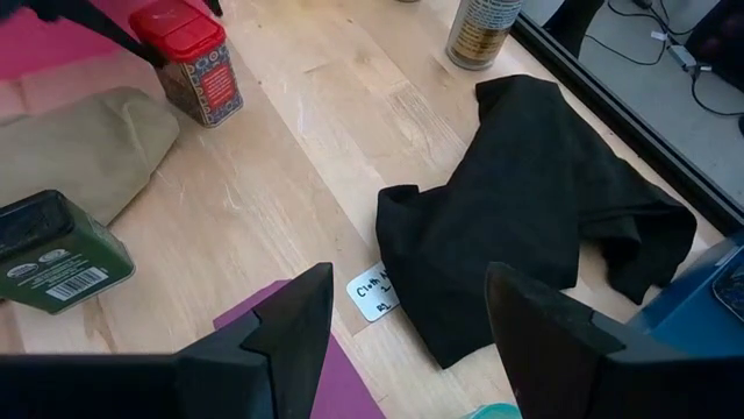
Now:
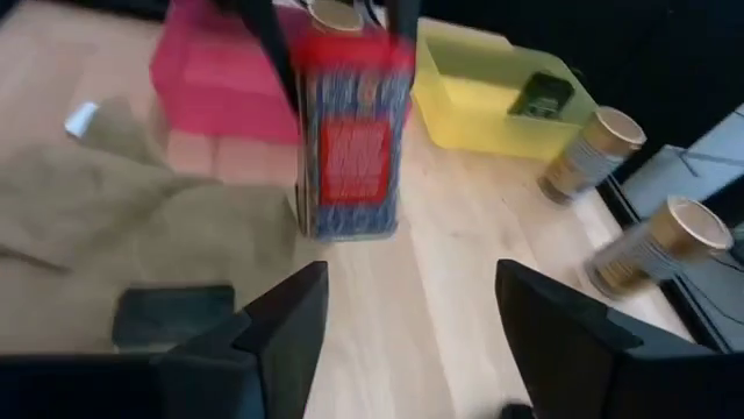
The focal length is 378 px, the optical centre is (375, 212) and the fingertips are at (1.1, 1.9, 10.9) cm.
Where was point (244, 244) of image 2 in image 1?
[82, 160]
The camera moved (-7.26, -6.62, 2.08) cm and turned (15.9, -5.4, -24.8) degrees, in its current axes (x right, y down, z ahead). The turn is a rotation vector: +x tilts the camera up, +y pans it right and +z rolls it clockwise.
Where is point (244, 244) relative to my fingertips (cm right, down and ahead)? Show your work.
Same point in image 1: (82, 160)
Lens distortion: small
Without the rotation = (82, 160) rotated by (-15.9, 5.4, 24.8) degrees = (166, 162)
Parallax in y = 162 - 244 = -82 px
Pixels from centre = 162 - 212 = -50 px
Depth = (focal length * move down - pixels from centre * move ahead) / parallax = (378 * (-6.62) - (-50) * 2.08) / (-82) = (-2502.36 - (-104)) / (-82) = -2398.36 / (-82) = 29.2 cm
Right of the camera = (x - centre x) * depth / focal length = (244 - 375) * 29.2 / 378 = -10.1 cm
Down from the camera = (y - centre y) * depth / focal length = (244 - 212) * 29.2 / 378 = 2.5 cm
From the fingertips = (right, down, depth) - fingertips = (-10.1, 2.5, 29.2) - (1.1, 1.9, 10.9) = (-11.2, 0.6, 18.3) cm
Between the fingers? no
